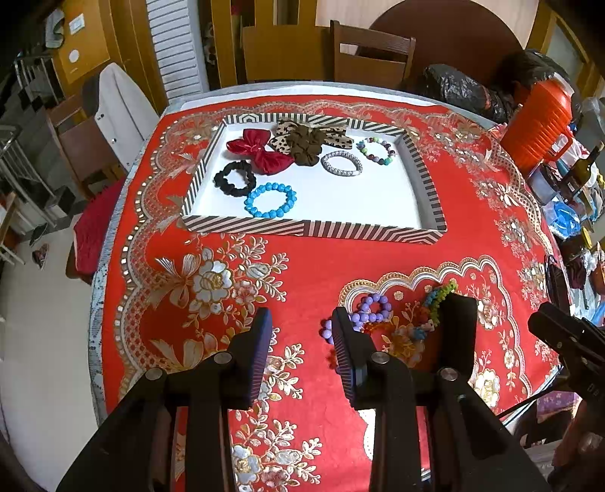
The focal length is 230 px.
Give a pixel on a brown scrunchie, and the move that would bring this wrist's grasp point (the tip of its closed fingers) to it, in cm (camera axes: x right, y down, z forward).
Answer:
(306, 146), offset (0.6, -19.9, 19.8)

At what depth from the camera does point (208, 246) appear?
0.266 metres

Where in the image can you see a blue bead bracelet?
[270,200]

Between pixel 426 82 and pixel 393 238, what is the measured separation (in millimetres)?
862

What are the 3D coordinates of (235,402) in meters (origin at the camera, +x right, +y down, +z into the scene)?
(-0.023, 0.050, 0.065)

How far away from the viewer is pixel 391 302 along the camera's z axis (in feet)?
0.811

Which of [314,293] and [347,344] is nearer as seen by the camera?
[347,344]

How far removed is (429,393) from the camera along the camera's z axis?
0.062m

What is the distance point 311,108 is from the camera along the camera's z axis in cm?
42.7

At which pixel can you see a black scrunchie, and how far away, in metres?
(235, 179), 0.316 metres

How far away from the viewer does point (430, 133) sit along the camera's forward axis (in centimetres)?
42.7

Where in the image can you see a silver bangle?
(341,164)

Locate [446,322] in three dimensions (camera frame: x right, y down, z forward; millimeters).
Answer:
(164, 77, 221)

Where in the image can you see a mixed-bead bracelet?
[378, 150]

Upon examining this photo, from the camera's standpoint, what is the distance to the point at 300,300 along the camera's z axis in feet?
0.800

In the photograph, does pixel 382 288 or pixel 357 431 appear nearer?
pixel 357 431

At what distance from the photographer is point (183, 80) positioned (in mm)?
740

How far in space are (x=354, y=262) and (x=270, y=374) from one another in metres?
0.156

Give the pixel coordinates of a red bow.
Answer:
[261, 151]

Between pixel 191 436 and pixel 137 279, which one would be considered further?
pixel 137 279

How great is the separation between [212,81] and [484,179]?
126.0cm

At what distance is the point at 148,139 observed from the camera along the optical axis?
373 mm

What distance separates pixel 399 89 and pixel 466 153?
65.9 cm
